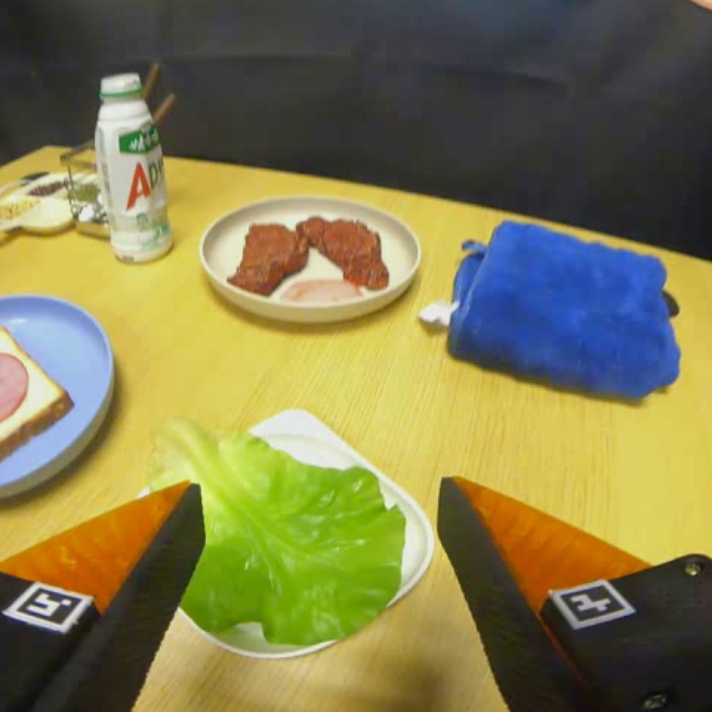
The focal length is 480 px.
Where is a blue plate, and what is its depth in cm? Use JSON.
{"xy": [55, 330], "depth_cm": 32.4}
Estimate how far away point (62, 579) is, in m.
0.071
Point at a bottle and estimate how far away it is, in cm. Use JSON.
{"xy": [128, 148], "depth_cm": 38.1}
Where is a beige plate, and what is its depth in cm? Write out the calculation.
Location: (219, 252)
Edge pixels: (200, 259), (418, 259)
Size in the image = 418 - 200 = 218 px
Physical size ≈ 19.8 cm
Depth = focal length × physical size / size in the image = 480 × 19.8 / 218 = 43.6 cm
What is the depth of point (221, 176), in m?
0.672
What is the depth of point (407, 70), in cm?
58.5
